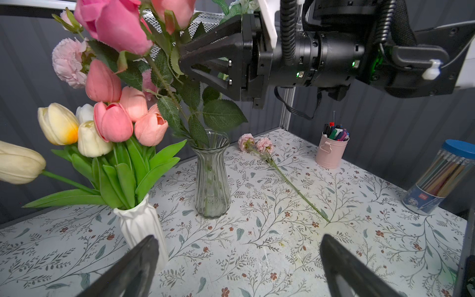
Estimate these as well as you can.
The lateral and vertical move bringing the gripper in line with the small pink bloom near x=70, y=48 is 25.8 cm left and 10.0 cm up.
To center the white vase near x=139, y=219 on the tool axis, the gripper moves 16.1 cm left and 13.2 cm down.
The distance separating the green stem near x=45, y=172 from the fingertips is 23.8 cm.
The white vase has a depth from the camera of 27.3 cm.
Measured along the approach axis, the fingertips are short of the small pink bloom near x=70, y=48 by 23.1 cm.
